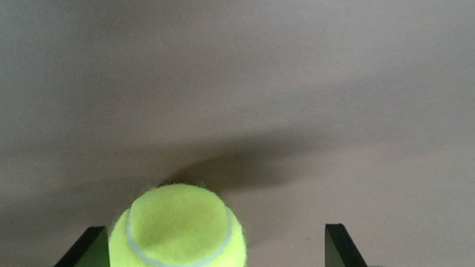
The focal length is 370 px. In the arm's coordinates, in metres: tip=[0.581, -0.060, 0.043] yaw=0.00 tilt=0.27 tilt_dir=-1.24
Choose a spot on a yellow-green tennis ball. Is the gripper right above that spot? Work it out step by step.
Yellow-green tennis ball: at (177, 246)
Going straight down, the gripper lands at: (216, 223)
Offset right in the picture ≈ -0.018 m
Offset up in the picture ≈ 0.000 m
Picture right, in the arm's axes = (cos(yaw), sin(yaw)) = (cos(0.00), sin(0.00)) = (1.000, 0.000)
Picture up, in the arm's axes = (-sin(yaw), cos(yaw)) = (0.000, 1.000)
Move = offset right × picture right + offset up × picture up = -0.018 × (1.000, 0.000) + 0.000 × (0.000, 1.000) = (-0.018, 0.000) m
Target = tip + move = (0.581, -0.060) + (-0.018, 0.000) = (0.563, -0.060) m
Length of the move = √((-0.018)² + 0.000²) = 0.018 m
Lined up (within 0.02 m)? 0.018 < 0.02, so yes
